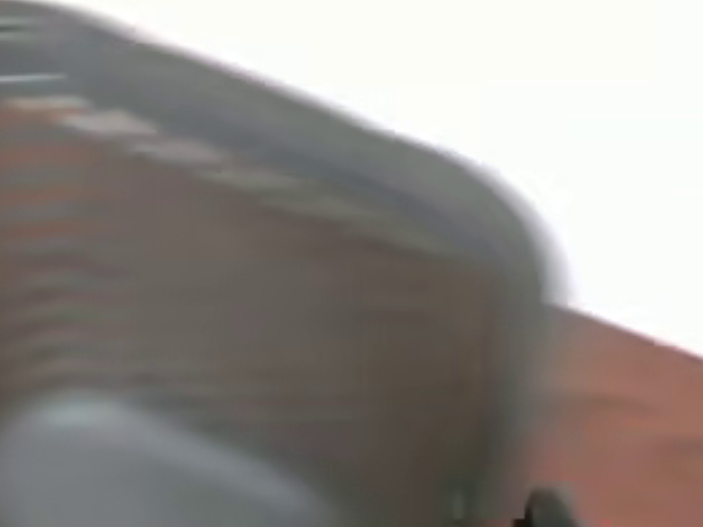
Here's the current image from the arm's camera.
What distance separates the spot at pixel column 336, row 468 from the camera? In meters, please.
I'd estimate 0.510 meters.
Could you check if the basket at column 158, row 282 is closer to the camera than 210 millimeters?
No
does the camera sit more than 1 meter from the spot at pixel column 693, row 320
No
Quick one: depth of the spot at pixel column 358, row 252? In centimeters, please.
39.7 centimeters, roughly.
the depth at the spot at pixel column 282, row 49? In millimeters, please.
Roughly 630 millimeters.
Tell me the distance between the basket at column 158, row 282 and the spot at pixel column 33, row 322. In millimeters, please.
Around 85 millimeters, point to point.
